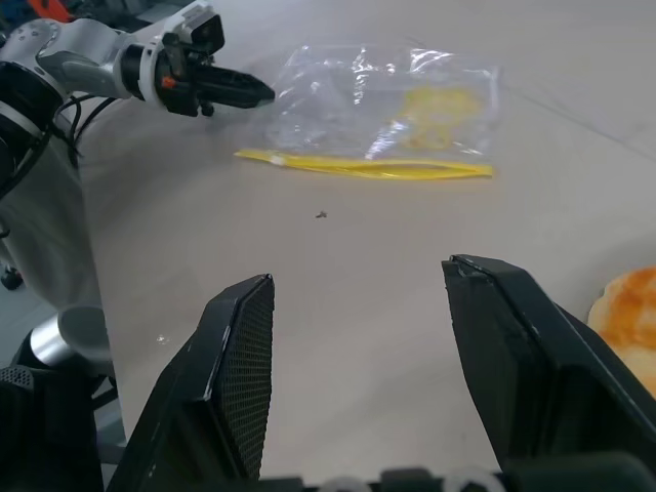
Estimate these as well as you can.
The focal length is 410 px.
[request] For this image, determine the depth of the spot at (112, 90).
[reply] Around 40.2 cm.
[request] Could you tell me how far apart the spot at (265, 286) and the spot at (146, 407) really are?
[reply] Around 3.9 cm.
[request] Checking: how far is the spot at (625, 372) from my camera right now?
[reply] Around 6.1 cm.
